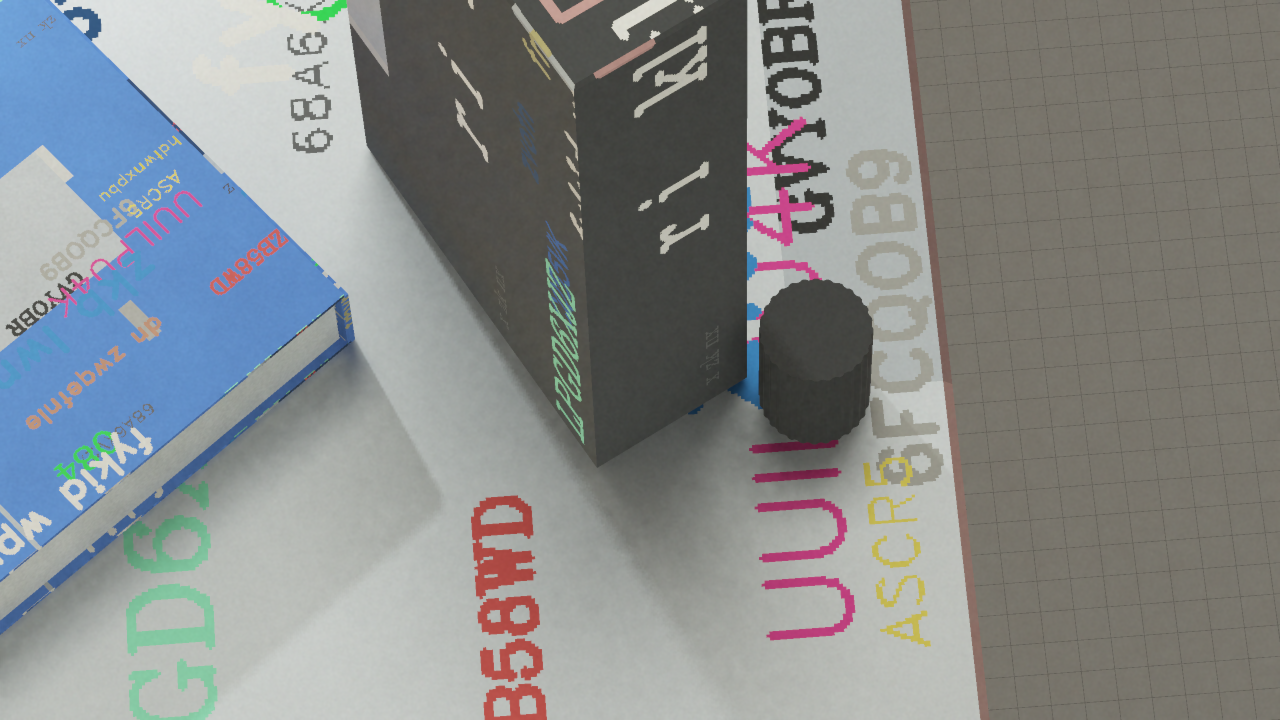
(1) Depth to the cap at (815,361), please. [inches] No need to be exact. Leave out the unit.
Solution: 42
(2) Report the point-to-point distance between point (75,424) and point (94,113). [inches] No need to be exact. Leave out the unit.
Solution: 3
(3) If I'm looking through this camera, how far away is point (45,91) (inches)? No need to be exact. Leave out the unit.
Solution: 43
